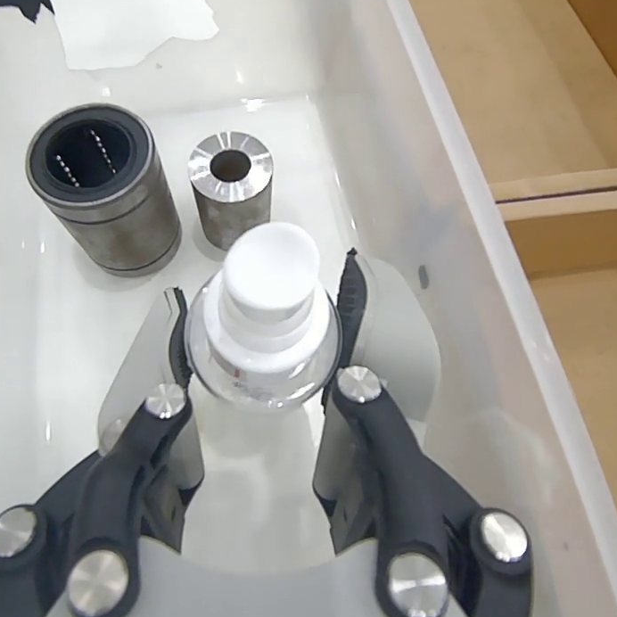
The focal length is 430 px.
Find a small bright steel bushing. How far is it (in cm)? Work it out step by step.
Location: (231, 190)
Edges: (194, 198), (272, 179)
Size in pixels = sqrt((272 - 194)^2 + (198 - 179)^2) = 80 px
Actual size: about 3.6 cm
Distance from the camera = focal length * actual size / size in pixels = 430 * 3.6 / 80 = 19.4 cm
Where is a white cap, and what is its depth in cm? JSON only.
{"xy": [267, 302], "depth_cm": 8.0}
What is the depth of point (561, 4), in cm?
30.4
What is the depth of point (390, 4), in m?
0.164
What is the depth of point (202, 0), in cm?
20.4
